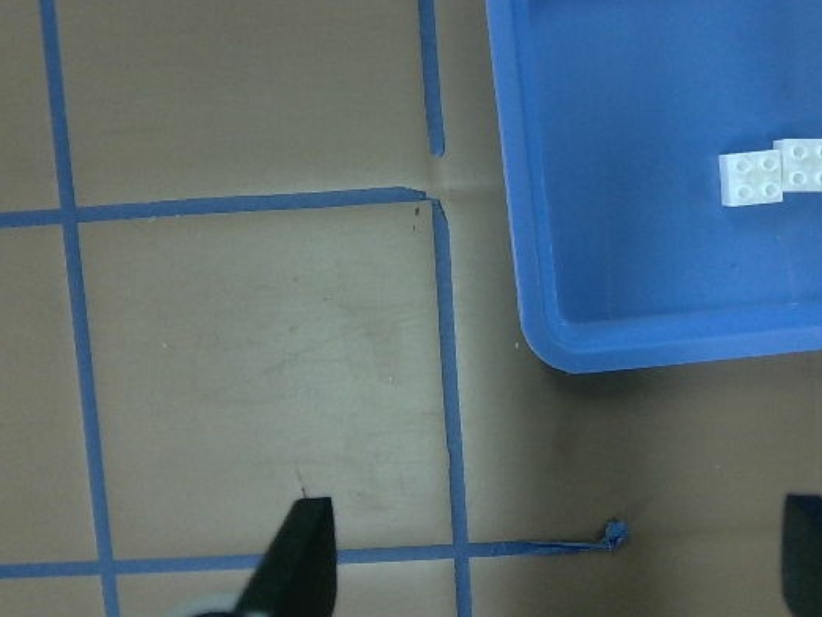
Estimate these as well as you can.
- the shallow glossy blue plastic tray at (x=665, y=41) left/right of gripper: Right
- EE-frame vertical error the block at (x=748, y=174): Up 65 mm
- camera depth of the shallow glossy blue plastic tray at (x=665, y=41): 458 mm
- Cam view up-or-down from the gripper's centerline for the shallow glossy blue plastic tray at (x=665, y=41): Up
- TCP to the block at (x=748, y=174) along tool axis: 296 mm
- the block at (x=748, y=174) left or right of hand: Right
